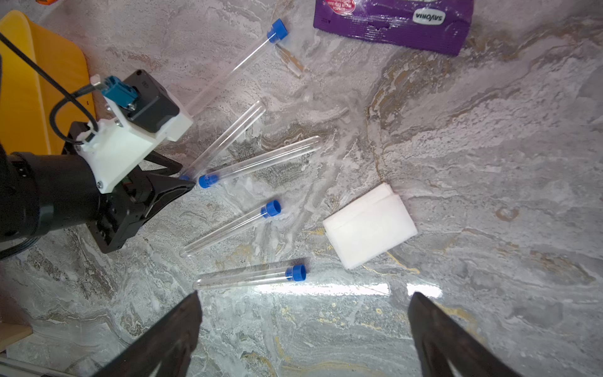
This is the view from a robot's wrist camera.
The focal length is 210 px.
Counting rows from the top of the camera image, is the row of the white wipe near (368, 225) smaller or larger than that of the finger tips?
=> Smaller
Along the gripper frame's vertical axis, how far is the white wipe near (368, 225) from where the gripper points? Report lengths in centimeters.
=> Down by 4cm
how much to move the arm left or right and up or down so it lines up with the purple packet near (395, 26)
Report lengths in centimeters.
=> Right by 8cm / up by 12cm
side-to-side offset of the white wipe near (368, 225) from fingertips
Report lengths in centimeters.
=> Right by 6cm
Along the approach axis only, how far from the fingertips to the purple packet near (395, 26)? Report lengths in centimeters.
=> 16cm
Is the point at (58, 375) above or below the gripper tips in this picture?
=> Below
